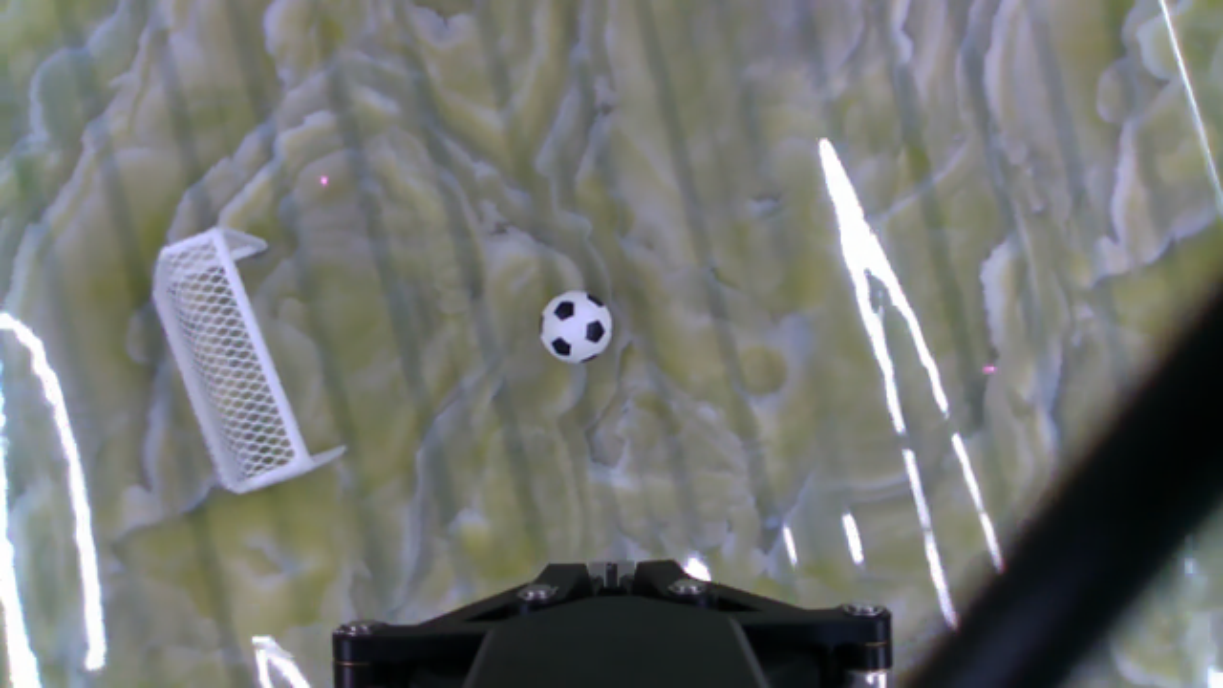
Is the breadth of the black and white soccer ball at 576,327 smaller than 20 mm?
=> nope
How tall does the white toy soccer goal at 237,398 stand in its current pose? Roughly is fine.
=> about 63 mm
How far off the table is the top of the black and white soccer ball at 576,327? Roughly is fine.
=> about 34 mm
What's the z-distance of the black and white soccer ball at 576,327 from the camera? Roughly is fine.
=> about 409 mm
